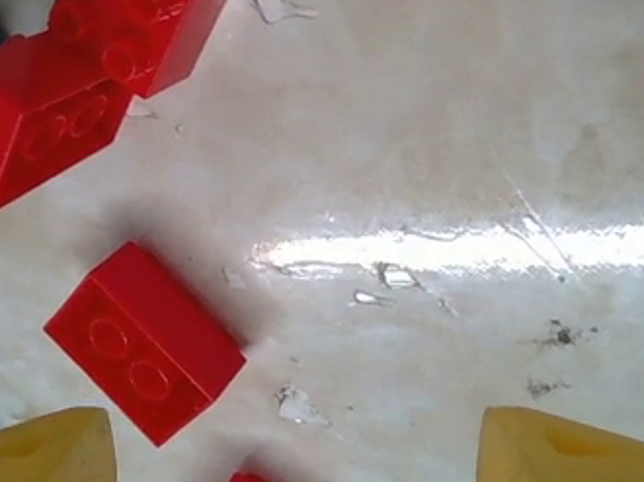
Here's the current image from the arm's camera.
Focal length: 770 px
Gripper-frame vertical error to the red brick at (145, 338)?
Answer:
0.062 m down
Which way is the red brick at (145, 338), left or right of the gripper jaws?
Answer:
left
